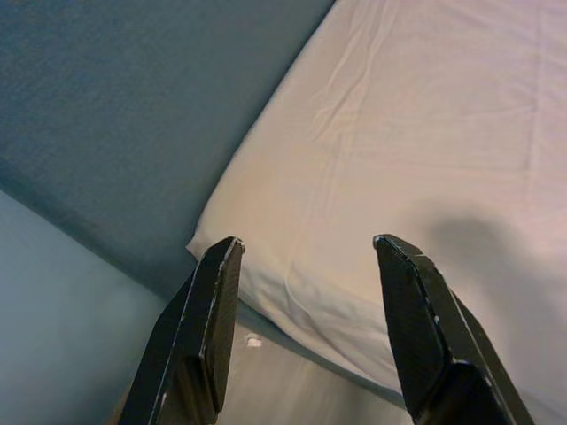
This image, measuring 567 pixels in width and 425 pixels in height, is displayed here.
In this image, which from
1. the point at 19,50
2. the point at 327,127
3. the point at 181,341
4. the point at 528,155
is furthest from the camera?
the point at 327,127

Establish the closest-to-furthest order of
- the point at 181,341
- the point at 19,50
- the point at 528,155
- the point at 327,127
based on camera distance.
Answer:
the point at 181,341 < the point at 19,50 < the point at 528,155 < the point at 327,127

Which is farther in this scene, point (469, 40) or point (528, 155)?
point (469, 40)

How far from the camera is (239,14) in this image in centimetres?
45.5

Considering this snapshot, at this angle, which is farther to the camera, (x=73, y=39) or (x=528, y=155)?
(x=528, y=155)

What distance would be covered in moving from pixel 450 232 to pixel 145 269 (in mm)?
401

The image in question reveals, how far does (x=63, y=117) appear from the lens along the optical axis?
299 millimetres

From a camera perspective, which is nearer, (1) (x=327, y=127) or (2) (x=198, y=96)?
(2) (x=198, y=96)

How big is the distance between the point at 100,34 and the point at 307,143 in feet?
1.021

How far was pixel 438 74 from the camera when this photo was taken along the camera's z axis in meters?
0.581

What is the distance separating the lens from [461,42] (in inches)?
24.26

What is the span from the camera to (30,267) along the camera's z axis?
0.436 meters

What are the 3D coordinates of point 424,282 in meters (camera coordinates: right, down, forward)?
(0.030, 0.016, 0.080)

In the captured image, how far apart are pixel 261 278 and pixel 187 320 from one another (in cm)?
39.0

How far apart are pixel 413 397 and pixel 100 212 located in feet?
1.224

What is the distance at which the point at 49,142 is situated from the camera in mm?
297

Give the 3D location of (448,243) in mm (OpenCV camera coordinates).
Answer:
(190, 38, 427)

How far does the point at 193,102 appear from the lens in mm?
436

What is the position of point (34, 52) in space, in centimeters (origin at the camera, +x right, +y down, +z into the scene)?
(-18.4, -11.5, 26.2)

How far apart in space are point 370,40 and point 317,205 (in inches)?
14.40

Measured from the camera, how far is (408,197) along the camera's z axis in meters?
0.469

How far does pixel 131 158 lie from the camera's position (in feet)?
1.246

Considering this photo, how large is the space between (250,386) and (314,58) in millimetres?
672
